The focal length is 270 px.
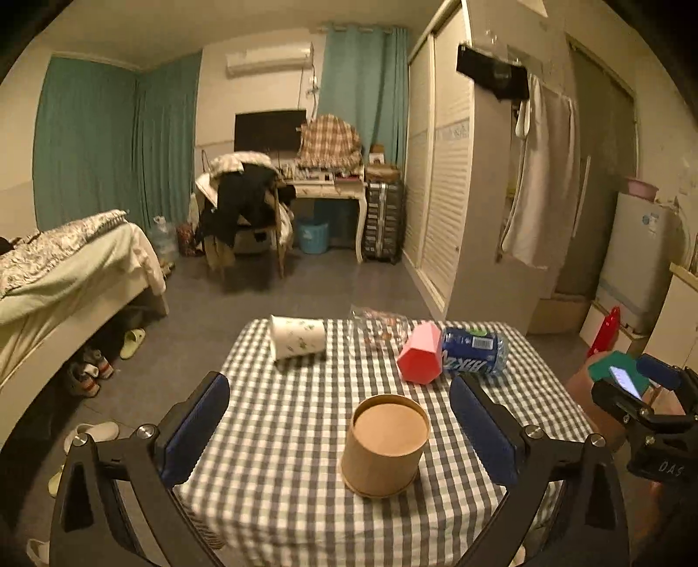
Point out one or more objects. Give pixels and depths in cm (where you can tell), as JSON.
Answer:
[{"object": "white floral cup", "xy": [298, 337], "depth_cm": 40.3}, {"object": "checked tablecloth", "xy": [279, 427], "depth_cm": 30.4}, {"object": "brown paper cup", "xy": [385, 445], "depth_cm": 20.3}, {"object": "bed", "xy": [66, 270]}, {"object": "clear glass", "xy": [378, 326]}, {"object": "blue bottle", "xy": [474, 351], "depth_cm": 36.9}]

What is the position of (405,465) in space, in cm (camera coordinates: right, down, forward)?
(5.8, 14.8, 20.0)

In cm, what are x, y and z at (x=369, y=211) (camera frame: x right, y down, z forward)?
(25.4, -73.8, 218.6)

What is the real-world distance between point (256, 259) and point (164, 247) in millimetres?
966

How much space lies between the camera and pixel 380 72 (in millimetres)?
1897

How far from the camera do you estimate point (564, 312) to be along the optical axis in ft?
4.289

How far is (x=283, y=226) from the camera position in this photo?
1811 millimetres

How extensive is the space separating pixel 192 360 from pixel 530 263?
5.625 ft

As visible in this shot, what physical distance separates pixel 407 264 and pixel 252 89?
7.814 ft

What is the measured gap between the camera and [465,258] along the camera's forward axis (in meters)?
1.168

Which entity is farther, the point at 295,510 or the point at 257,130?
the point at 257,130

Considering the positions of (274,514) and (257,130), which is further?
(257,130)

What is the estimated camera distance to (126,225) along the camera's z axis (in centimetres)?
98.7

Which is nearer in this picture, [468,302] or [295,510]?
[295,510]

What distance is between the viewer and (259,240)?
228.5 cm

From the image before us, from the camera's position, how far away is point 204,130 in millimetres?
2240

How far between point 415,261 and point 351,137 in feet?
4.266

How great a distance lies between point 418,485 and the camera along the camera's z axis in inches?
9.17
